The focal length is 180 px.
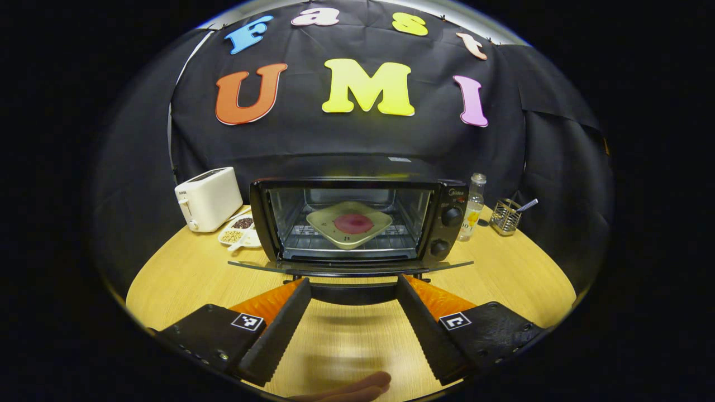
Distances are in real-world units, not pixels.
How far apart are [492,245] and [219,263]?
2.086 feet

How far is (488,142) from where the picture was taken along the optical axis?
1.812ft

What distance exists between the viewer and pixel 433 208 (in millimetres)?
238

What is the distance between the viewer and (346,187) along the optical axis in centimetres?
22.4

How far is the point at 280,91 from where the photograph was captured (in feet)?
1.452

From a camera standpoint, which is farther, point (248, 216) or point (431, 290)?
point (248, 216)

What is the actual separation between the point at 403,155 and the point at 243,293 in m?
0.606

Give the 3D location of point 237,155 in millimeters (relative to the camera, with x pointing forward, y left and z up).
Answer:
(505, 416, 197)

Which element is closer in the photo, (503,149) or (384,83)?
(384,83)

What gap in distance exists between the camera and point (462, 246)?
0.352 meters

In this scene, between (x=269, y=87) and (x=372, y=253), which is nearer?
(x=372, y=253)

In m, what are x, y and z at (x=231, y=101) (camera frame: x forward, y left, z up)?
(0.417, 0.445, 0.420)

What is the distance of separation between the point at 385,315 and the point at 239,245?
12.72 inches

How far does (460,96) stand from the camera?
474mm

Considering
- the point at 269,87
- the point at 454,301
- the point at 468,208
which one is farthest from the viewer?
the point at 269,87

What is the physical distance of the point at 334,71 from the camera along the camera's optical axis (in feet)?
1.421

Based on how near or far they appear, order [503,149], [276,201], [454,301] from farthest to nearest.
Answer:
[503,149] > [276,201] > [454,301]

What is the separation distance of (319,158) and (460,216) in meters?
0.455

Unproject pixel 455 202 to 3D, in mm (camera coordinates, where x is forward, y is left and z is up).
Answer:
(230, -145, 4)

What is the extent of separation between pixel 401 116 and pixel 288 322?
2.057 feet

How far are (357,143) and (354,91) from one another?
0.207 meters

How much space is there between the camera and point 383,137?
0.536 m

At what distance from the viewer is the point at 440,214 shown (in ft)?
0.783
